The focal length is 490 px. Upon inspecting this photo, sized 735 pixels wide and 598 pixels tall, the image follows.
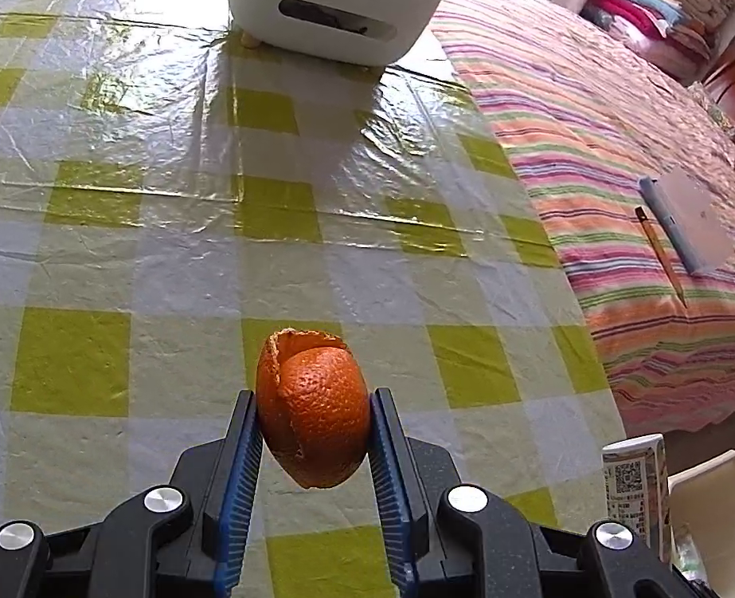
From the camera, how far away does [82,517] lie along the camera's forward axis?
0.16 meters

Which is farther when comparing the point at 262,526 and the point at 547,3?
the point at 547,3

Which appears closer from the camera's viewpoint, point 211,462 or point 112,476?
point 211,462

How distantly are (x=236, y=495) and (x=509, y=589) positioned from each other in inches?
2.02

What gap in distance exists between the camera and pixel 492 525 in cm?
7.5

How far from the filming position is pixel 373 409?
11.7cm

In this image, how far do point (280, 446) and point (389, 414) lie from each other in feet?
0.09

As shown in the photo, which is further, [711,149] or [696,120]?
[696,120]

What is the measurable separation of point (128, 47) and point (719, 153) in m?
1.68

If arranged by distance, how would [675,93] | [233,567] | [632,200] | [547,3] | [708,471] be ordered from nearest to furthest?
[233,567], [708,471], [632,200], [547,3], [675,93]

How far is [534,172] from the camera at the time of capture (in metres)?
0.52

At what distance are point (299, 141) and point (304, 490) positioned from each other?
256mm

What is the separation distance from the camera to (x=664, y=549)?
0.17 meters

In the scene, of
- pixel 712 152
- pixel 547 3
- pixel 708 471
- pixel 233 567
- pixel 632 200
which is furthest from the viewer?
pixel 547 3

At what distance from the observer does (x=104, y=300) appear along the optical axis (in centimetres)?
22.2

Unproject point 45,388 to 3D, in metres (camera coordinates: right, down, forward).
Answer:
(-0.144, 0.042, 0.185)

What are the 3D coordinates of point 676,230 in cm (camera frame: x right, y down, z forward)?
(40.0, -8.5, 53.6)

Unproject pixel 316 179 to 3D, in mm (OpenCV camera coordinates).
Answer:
(-35, -85, 340)

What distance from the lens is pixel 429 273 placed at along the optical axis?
330 mm

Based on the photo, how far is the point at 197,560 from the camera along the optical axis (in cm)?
6.8

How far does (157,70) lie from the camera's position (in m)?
0.35

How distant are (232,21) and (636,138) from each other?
695 millimetres

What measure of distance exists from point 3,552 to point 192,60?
1.361ft
